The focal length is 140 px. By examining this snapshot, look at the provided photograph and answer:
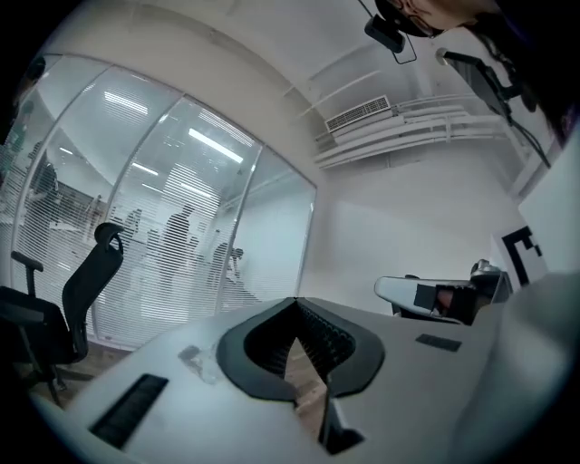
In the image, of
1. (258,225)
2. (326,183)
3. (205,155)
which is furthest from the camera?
(326,183)

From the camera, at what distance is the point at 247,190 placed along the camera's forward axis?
1371mm

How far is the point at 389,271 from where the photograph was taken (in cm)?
139.9

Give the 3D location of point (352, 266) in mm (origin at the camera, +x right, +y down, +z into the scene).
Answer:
(810, 486, 1721)

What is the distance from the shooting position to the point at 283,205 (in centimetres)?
171.2

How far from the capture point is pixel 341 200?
2.127 m

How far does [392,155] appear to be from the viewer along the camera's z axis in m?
1.689

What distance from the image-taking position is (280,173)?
168.1cm

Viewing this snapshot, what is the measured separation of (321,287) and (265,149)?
2.029 metres

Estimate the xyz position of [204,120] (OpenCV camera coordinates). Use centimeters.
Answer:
(-87.0, -110.6, 99.7)

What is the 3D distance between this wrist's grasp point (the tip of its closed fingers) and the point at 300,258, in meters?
1.863

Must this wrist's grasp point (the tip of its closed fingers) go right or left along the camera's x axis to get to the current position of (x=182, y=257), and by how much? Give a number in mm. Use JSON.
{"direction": "left", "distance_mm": 922}

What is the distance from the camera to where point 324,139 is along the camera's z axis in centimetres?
213.0

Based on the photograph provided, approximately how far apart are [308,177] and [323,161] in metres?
0.416

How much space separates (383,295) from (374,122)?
83.45 inches

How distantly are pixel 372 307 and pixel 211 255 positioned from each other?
1864 millimetres

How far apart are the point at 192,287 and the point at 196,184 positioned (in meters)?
0.911

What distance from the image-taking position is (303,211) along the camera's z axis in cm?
197.3

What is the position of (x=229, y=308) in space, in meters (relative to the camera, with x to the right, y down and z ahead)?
(-0.635, 0.797, 1.219)

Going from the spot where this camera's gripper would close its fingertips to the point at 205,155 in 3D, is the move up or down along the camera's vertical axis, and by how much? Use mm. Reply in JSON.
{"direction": "up", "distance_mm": 759}

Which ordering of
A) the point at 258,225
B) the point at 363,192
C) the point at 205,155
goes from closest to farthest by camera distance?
the point at 205,155 < the point at 258,225 < the point at 363,192

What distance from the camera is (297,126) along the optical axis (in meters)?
1.874

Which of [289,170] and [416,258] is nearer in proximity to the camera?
[416,258]

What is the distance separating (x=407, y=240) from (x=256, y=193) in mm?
1843

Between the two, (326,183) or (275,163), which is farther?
(326,183)

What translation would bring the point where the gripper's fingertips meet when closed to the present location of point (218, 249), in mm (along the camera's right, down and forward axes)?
(-685, 121, 1064)
